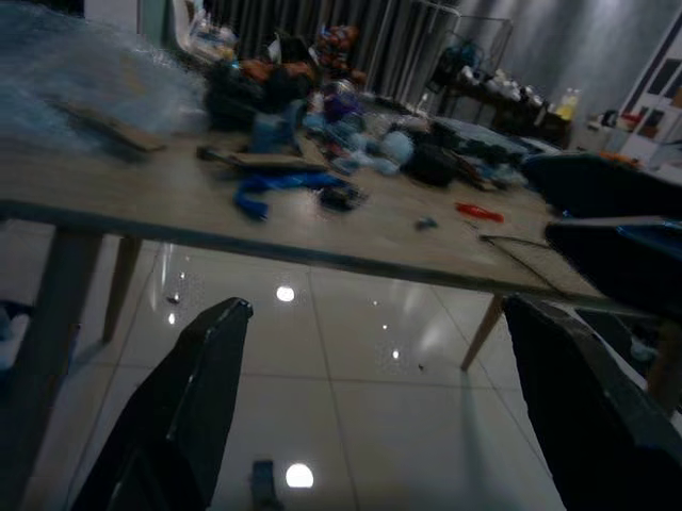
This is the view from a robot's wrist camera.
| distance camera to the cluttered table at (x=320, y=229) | 16 inches |
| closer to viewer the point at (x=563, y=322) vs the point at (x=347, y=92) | The point at (x=563, y=322) |
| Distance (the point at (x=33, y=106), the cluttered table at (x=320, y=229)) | 11 inches |
